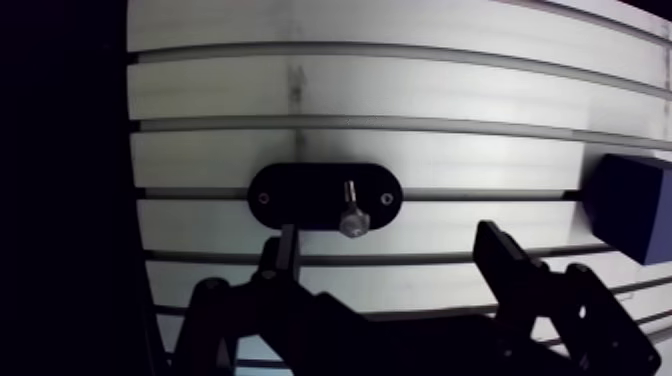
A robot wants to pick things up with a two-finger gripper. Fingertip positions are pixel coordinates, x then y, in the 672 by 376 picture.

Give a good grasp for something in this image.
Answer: [[362, 157], [370, 250]]

